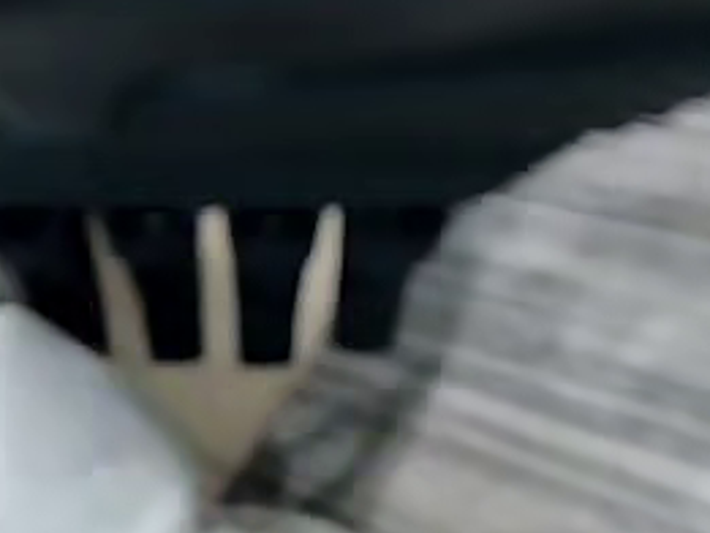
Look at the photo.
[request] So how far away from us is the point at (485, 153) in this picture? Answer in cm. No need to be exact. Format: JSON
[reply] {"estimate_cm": 8}
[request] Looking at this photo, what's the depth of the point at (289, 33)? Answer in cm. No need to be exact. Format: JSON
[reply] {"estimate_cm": 5}
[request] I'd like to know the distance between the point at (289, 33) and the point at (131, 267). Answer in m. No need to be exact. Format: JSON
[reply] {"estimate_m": 0.09}
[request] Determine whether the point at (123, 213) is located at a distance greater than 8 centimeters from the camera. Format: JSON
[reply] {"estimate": true}
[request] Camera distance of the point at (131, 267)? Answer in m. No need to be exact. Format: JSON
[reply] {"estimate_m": 0.14}
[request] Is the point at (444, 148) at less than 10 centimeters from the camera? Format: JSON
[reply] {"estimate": true}
